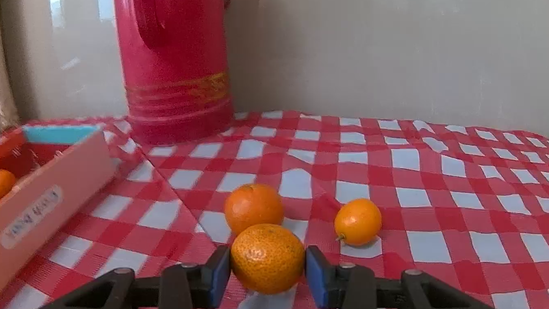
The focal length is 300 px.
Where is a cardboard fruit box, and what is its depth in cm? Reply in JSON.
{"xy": [59, 165], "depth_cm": 21.8}
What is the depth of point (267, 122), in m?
0.408
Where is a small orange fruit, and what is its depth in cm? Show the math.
Location: (267, 256)
Edges: (267, 223), (267, 294)
Size in pixels = 294 - 223 = 71 px
Actual size ≈ 3.1 cm
Depth = focal length * actual size / size in pixels = 300 * 3.1 / 71 = 13.1 cm
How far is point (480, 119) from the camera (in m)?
0.396
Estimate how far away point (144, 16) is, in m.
0.265
